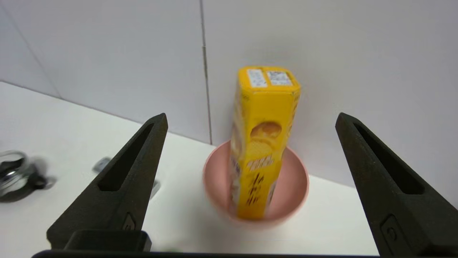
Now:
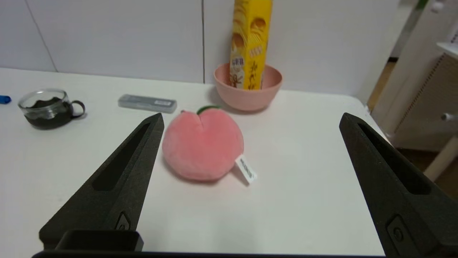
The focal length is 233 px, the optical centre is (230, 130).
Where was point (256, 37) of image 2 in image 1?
[262, 146]
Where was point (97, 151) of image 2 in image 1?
hidden
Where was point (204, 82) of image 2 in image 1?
[210, 143]
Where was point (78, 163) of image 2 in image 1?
out of view
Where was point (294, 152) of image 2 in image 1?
out of view
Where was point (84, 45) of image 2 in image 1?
[80, 81]
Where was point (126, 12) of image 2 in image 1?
[114, 55]
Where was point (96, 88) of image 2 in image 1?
[87, 133]
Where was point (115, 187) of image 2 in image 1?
on the gripper
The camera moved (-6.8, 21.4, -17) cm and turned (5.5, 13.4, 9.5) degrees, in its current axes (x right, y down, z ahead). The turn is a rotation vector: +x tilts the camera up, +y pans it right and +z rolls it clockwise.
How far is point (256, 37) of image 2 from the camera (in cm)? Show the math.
In image 1: (262, 146)
Lens distortion: small
Corrected for the turn = (262, 146) rotated by (-5.5, -13.4, -9.5) degrees = (212, 168)
Shift in y = 168 - 37 = 131 px
Pixels from centre = 168 - 130 = 38 px
Depth = (focal length · move down - pixels from centre · move ahead) / shift = (233 · 21.4 - 38 · (-17)) / 131 = (4986.2 - (-646)) / 131 = 5632.2 / 131 = 43.0 cm
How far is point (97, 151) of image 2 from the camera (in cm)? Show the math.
In image 1: hidden, so can't triangulate
Estimated depth ≈ 40.0 cm
